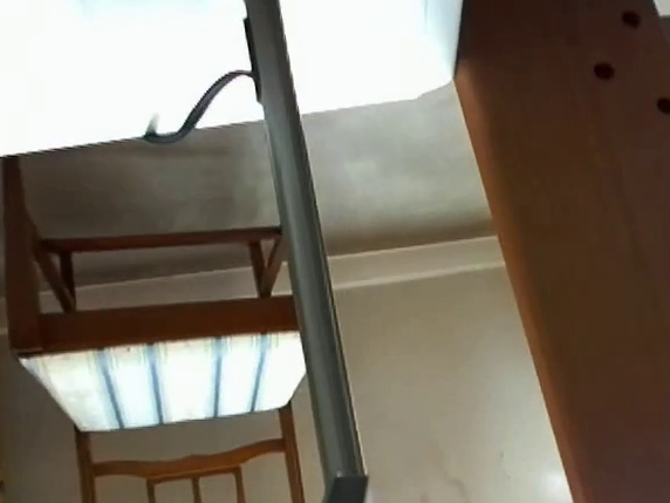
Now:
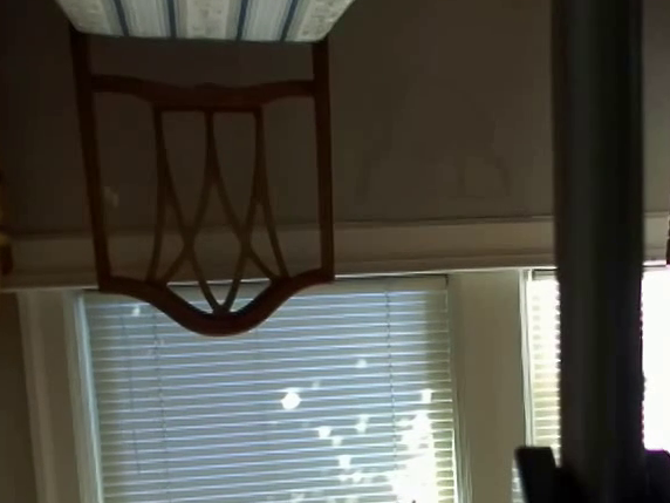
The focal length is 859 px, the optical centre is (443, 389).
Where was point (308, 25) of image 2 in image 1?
[272, 395]
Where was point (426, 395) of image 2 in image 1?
out of view
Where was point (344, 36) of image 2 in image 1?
[306, 400]
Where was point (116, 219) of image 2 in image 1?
out of view
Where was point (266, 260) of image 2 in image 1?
out of view
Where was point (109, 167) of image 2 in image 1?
out of view
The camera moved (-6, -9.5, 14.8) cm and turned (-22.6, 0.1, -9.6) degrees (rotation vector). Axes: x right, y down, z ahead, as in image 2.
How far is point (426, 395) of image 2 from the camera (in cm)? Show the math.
In image 1: out of view, so can't triangulate
Depth by eye ≈ 167.5 cm
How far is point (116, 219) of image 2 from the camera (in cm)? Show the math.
In image 1: out of view, so can't triangulate
Depth by eye ≈ 144.7 cm
